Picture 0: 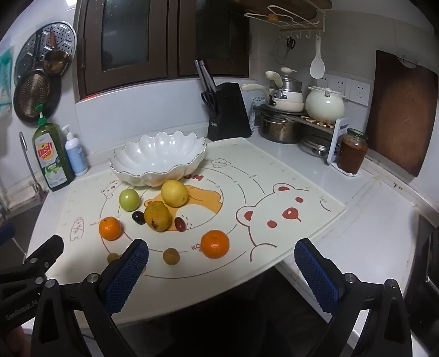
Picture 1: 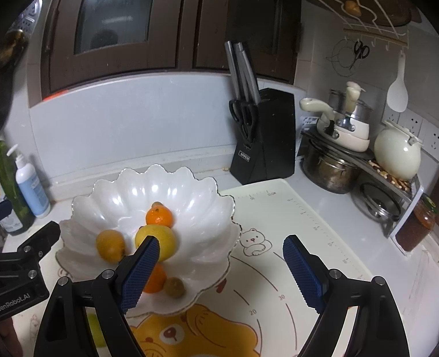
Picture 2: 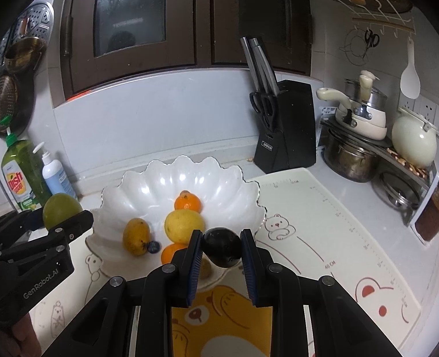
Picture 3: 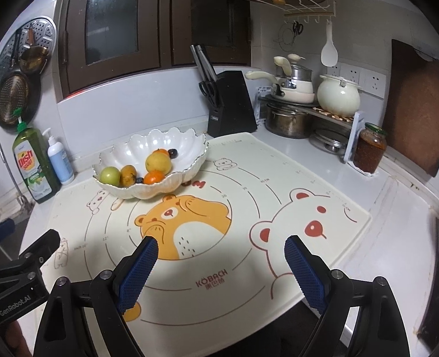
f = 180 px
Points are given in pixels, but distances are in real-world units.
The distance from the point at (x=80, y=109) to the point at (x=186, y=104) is three hundred sixty-seven millimetres.
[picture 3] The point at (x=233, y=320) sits one hundred sixty millimetres from the camera.
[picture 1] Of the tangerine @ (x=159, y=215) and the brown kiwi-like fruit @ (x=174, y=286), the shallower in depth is the brown kiwi-like fruit.
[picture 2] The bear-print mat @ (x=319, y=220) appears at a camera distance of three hundred three millimetres.
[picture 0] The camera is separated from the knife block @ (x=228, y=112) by six hundred twenty-seven millimetres.
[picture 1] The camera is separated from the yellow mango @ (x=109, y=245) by two hundred two millimetres.
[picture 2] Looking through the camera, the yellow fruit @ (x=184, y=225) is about two hundred thirty-four millimetres away.
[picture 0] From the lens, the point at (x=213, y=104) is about six hundred one millimetres away.
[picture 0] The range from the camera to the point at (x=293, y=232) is three hundred four millimetres.
